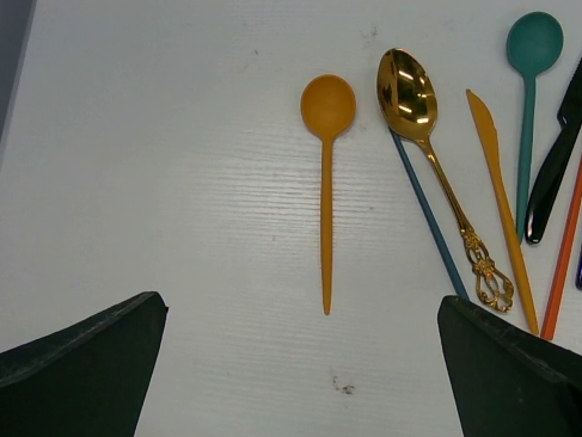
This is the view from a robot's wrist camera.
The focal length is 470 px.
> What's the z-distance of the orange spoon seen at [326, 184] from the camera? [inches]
13.7
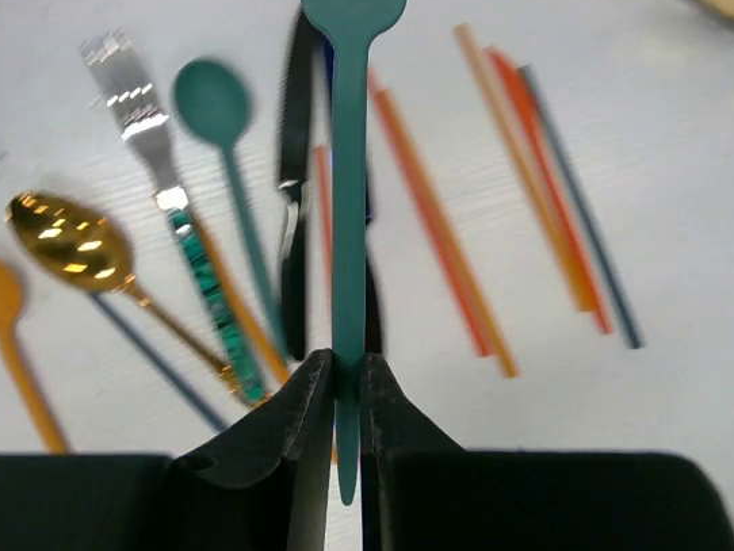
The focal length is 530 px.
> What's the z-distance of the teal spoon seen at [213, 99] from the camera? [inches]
11.6
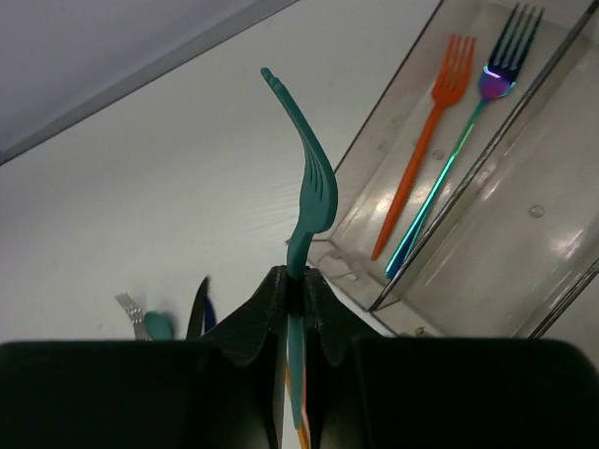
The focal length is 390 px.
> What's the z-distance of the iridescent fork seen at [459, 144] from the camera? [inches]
11.3
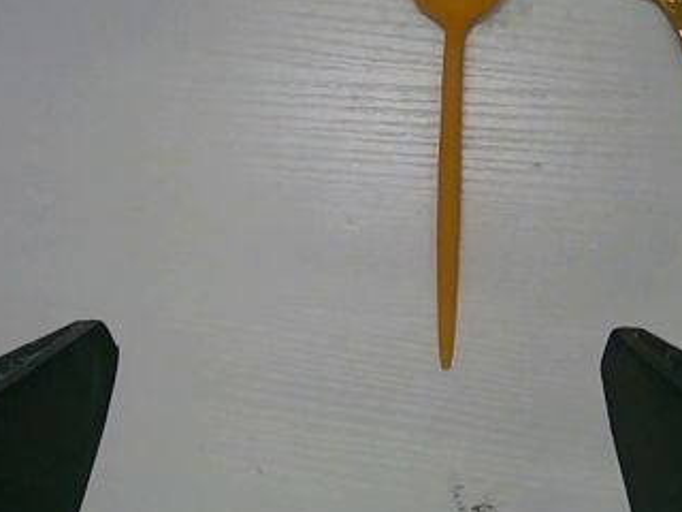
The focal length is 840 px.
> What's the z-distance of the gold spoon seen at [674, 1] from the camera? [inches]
12.0
